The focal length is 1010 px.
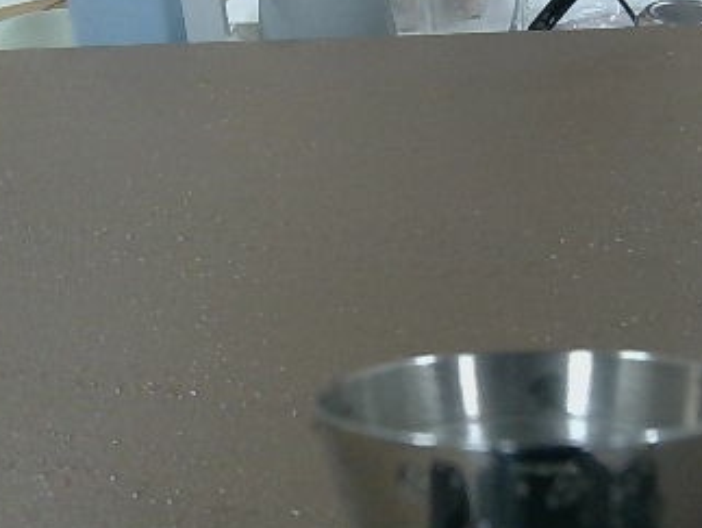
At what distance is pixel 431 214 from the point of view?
346 millimetres

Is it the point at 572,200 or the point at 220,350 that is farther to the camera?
the point at 572,200

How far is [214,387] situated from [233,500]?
1.66 inches

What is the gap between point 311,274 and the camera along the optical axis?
32.2cm

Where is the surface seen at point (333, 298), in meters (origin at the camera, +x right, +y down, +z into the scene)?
(-0.005, 0.011, 0.311)

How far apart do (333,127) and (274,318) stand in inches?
4.88

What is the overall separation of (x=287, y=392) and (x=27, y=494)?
6.8 cm

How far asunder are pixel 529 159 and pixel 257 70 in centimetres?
14.7

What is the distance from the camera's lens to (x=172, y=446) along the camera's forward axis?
26.6cm

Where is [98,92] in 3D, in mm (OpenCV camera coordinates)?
(-109, -75, 450)

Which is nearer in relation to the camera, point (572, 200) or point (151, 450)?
point (151, 450)

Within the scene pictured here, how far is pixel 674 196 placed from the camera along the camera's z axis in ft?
1.117

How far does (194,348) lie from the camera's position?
0.298m

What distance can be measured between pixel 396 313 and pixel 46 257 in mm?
122

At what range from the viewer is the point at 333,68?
0.452 m

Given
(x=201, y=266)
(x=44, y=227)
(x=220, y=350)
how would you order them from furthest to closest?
(x=44, y=227), (x=201, y=266), (x=220, y=350)

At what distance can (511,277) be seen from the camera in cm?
31.1

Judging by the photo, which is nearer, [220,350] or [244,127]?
[220,350]

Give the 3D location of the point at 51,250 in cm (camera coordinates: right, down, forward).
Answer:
(-9.9, -0.5, 34.9)

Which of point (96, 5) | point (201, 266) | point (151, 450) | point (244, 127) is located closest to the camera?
point (151, 450)

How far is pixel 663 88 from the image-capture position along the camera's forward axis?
0.409 m

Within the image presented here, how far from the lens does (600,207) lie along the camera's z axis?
338mm

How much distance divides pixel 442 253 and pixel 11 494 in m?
0.143
